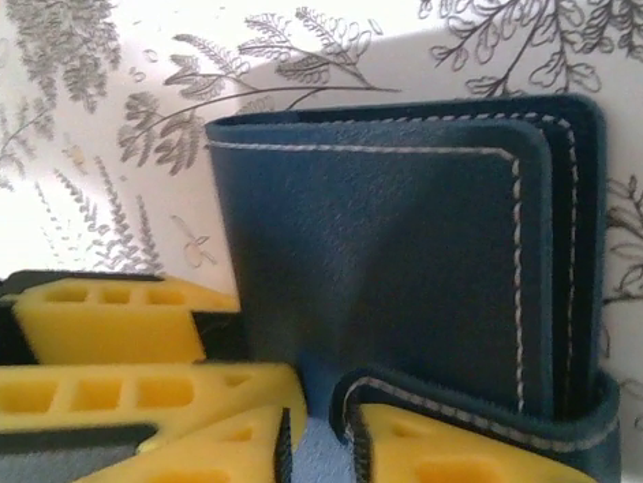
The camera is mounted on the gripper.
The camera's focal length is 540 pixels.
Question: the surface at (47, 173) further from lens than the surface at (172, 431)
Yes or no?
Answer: Yes

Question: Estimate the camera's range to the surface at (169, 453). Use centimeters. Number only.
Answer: 7

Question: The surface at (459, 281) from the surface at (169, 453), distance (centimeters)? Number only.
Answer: 5

